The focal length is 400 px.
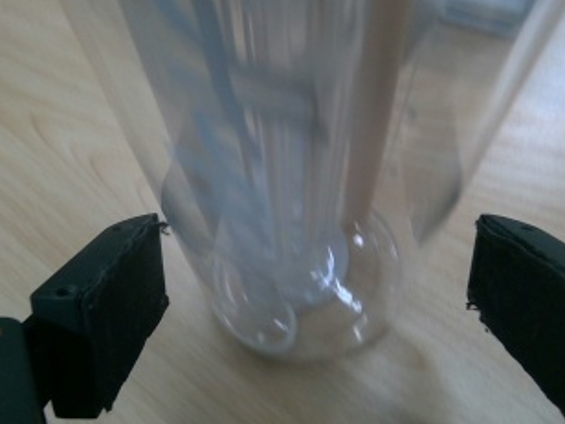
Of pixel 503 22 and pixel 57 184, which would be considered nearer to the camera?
pixel 57 184

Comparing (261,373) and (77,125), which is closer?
(261,373)

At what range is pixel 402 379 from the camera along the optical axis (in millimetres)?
119

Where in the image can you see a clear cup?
(309, 164)

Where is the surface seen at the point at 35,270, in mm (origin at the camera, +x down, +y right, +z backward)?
(22, -91, -147)

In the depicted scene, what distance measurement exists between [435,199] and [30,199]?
0.167 meters

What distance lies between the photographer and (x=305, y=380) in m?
0.120

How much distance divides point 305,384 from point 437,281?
5.7cm

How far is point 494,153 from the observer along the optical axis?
0.562ft

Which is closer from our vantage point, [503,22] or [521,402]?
[521,402]

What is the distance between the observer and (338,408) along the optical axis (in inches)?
4.53

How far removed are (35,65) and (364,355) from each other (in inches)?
9.25

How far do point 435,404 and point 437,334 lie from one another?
2.1cm

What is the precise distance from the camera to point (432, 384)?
0.386ft

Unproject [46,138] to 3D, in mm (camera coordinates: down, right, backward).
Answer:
(-35, -112, -189)

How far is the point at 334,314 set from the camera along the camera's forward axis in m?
0.117

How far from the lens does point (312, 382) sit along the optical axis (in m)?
0.120

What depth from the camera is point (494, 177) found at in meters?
0.164
